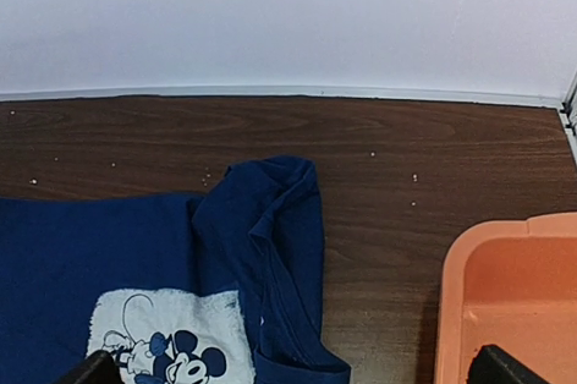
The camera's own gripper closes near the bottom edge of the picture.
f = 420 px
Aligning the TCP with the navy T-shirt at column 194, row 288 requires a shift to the left.
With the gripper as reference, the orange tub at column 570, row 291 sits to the right.
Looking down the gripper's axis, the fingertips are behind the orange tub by 18 cm.
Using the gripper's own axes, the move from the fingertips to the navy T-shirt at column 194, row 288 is 10 cm left, 19 cm down and 24 cm forward.
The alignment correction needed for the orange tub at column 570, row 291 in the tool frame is 27 cm right and 16 cm down.
